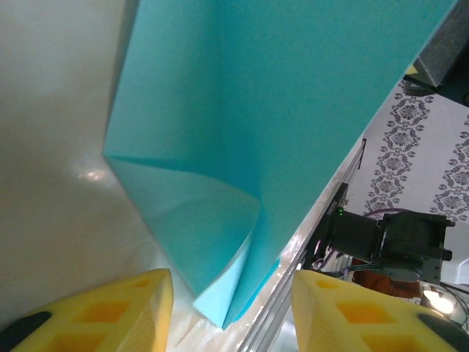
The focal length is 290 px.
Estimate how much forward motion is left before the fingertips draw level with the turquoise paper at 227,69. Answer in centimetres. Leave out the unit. 2.0
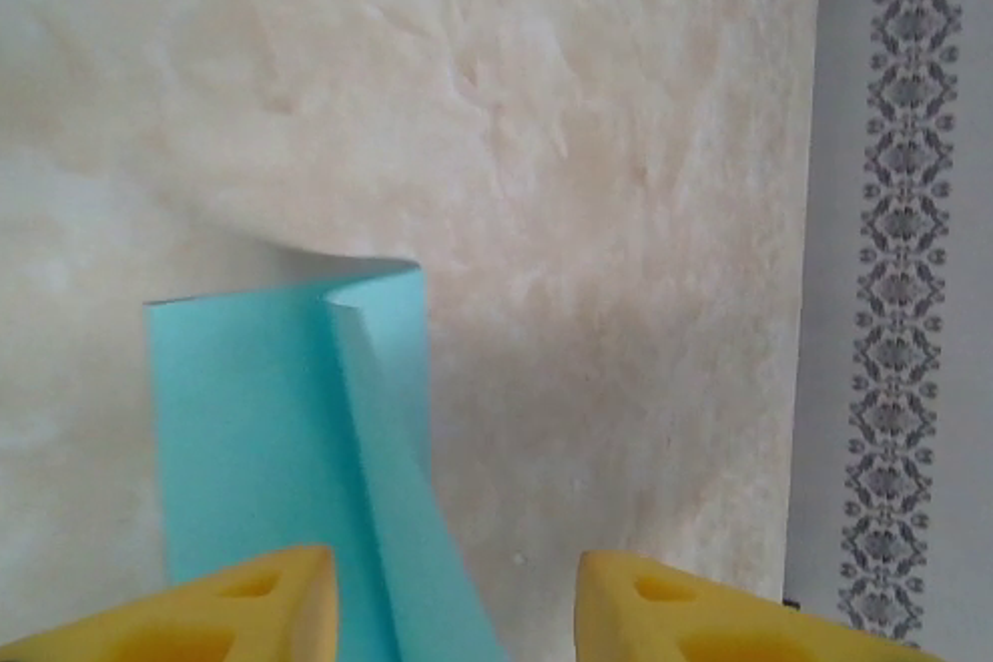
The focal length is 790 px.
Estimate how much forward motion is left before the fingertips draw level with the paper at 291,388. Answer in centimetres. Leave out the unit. 10.6
